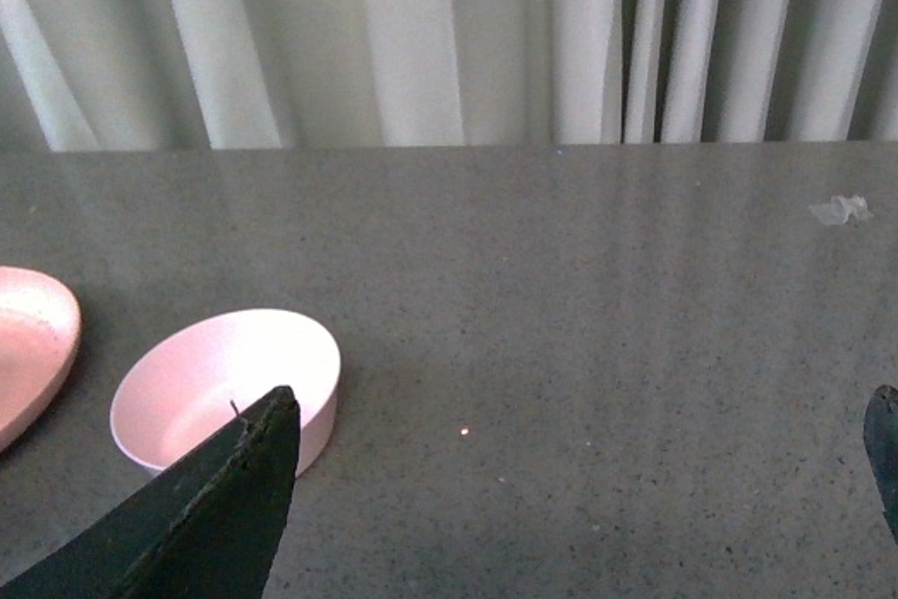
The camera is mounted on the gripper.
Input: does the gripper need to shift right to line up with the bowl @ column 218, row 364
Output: Nope
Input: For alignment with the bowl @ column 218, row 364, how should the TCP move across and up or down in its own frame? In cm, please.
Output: Left 19.5 centimeters, down 19.6 centimeters
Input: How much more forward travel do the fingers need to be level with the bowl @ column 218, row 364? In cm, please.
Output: 24.7 centimeters
